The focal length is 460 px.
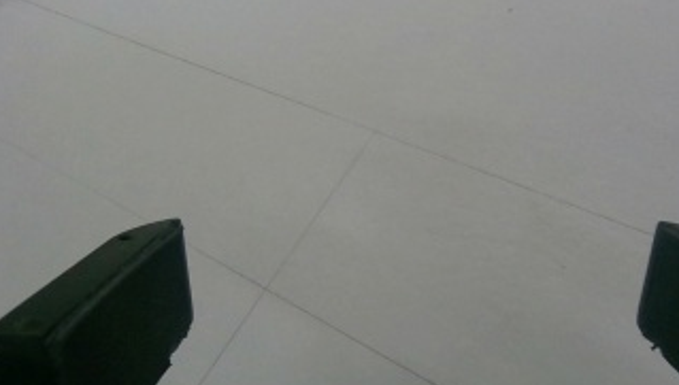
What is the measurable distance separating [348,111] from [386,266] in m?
0.089

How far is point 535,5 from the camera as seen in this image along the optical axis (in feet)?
0.847

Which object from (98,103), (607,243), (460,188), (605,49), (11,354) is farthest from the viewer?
(98,103)

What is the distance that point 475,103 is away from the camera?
229 mm

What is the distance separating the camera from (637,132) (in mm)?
203

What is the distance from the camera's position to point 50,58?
1.013 ft

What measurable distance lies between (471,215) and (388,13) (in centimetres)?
14.2

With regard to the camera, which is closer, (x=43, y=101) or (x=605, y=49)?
(x=605, y=49)

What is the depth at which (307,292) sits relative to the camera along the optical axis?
7.63 inches

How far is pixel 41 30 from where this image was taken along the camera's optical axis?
12.83 inches

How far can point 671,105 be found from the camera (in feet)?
0.680

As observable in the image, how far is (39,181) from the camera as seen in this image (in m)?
0.254

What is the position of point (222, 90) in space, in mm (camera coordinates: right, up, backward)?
(-65, 57, -266)

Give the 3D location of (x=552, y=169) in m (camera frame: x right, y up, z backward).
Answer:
(0.096, 0.010, -0.202)

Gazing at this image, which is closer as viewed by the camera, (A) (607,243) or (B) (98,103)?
(A) (607,243)

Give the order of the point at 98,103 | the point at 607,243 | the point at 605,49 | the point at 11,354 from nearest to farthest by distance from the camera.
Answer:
1. the point at 11,354
2. the point at 607,243
3. the point at 605,49
4. the point at 98,103

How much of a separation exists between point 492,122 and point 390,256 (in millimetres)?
85

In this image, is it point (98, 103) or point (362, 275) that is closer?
point (362, 275)

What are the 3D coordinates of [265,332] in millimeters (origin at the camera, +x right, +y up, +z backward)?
(-30, -57, -188)

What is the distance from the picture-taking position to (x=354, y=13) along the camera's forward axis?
28.1 centimetres

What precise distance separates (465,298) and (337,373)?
58mm

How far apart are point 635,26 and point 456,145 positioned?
0.397 ft

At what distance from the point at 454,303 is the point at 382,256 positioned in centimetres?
3.6
